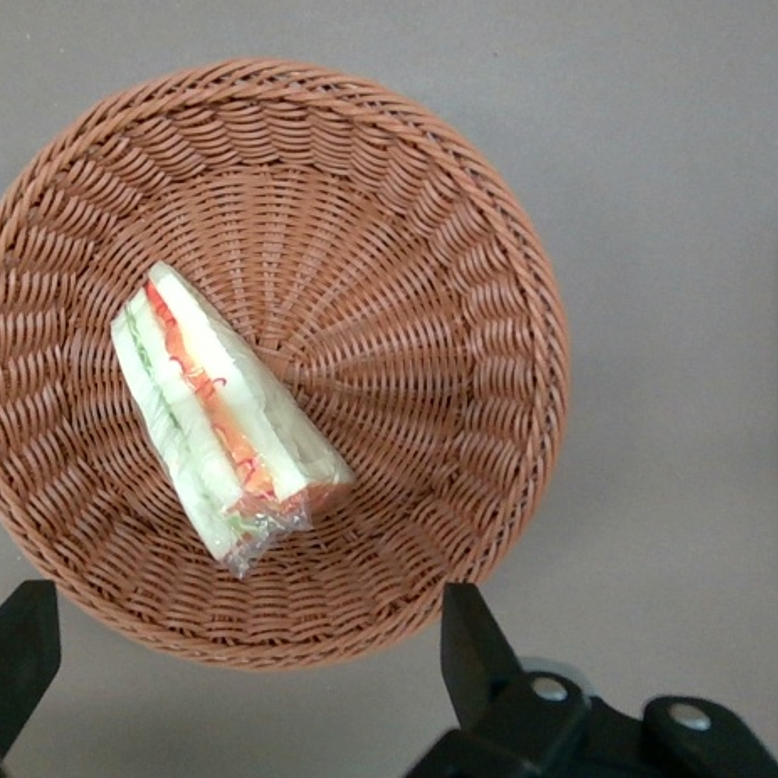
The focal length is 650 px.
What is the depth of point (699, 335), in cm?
35.1
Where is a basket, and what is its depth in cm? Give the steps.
Pixel: (341, 224)
Opposite edges: (25, 553), (497, 175)
Apparent size = sqrt((497 - 25)**2 + (553 - 175)**2) = 605 px
Real size ~ 29.1 cm
Depth = focal length * real size / apparent size = 650 * 29.1 / 605 = 31.3 cm
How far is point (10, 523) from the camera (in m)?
0.33
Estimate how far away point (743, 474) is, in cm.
36.3
